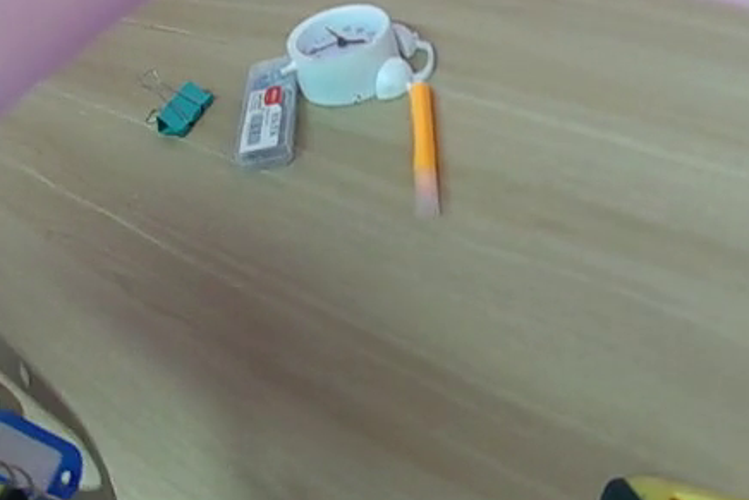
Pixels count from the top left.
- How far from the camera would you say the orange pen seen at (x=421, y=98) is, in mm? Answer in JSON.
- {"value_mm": 527}
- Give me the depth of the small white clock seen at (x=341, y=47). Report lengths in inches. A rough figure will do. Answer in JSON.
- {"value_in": 23}
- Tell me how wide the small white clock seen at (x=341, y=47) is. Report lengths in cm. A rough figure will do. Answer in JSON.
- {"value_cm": 12}
